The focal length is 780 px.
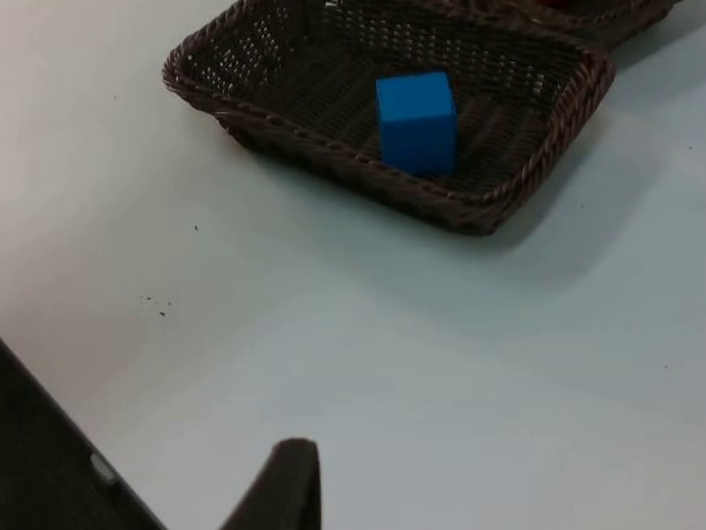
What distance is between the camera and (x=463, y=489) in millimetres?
414

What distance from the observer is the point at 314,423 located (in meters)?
0.45

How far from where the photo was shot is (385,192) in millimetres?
536

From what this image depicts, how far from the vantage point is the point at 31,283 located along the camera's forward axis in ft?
1.74

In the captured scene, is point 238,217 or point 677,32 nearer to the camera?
point 238,217

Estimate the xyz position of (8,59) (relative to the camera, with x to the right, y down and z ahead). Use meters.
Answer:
(-0.307, -0.183, 0.711)

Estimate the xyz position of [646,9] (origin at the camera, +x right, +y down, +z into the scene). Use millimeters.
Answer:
(220, -192, 600)

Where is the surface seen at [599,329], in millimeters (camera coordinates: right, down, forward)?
(150, 39, 481)

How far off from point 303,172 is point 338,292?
0.12 m

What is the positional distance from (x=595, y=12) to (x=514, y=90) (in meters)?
0.15

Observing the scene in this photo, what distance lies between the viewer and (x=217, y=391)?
46.4 cm

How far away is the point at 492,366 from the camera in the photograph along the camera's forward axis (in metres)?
0.47

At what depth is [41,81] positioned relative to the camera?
685mm

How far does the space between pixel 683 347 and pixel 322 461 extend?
0.734ft

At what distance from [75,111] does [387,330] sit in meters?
0.34

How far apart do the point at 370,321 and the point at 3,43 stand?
471 mm

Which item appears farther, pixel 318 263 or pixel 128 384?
pixel 318 263

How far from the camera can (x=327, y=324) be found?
493 mm

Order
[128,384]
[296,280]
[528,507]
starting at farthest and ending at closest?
[296,280] → [128,384] → [528,507]

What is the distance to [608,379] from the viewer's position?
456 mm

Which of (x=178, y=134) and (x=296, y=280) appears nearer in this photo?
(x=296, y=280)

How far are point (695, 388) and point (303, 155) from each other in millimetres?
293

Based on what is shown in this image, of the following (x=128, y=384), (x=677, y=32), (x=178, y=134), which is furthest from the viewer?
(x=677, y=32)
